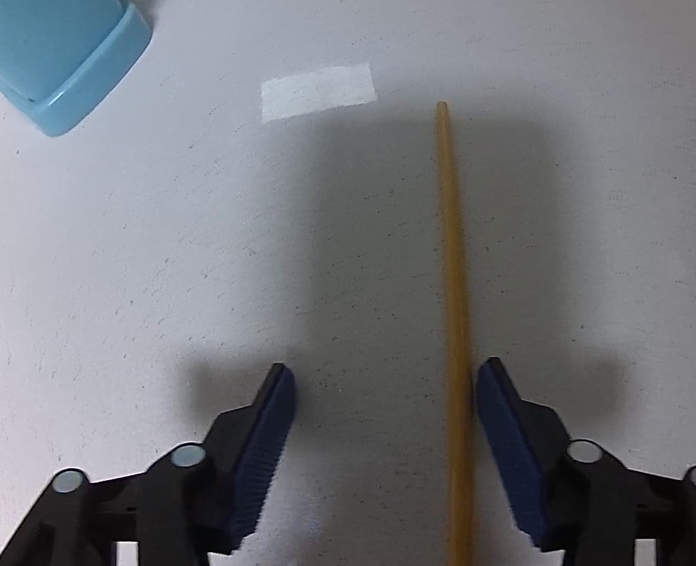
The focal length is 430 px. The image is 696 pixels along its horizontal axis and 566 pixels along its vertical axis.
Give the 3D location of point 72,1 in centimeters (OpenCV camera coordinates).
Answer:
(-12.0, -11.6, 12.3)

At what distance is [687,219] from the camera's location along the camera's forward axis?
5.09 inches

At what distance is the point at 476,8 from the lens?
16.1cm

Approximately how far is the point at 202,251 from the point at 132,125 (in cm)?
7.5

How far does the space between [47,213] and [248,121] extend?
0.103 meters

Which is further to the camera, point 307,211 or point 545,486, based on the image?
point 307,211

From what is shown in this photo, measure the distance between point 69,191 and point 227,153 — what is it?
0.080m

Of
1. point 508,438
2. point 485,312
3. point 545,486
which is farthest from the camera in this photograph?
point 485,312

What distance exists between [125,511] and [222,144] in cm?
13.1

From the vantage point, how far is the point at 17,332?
147mm

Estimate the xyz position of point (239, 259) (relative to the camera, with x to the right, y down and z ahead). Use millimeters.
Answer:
(-37, -8, 143)

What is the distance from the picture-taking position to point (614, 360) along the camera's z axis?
0.399ft

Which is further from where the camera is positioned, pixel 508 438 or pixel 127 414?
pixel 127 414

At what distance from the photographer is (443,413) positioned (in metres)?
0.125

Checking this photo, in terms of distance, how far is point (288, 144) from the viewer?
0.152 m

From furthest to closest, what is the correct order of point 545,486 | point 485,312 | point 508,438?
point 485,312 > point 508,438 > point 545,486

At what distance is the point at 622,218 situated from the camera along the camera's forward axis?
133mm

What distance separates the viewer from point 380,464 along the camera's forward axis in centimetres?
12.3

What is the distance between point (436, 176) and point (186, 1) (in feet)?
0.553

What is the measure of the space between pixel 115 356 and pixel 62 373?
0.030 metres

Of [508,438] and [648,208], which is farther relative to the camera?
[648,208]

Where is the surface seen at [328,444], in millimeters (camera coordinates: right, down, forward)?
(-6, 50, 126)

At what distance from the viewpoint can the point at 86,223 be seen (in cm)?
15.4
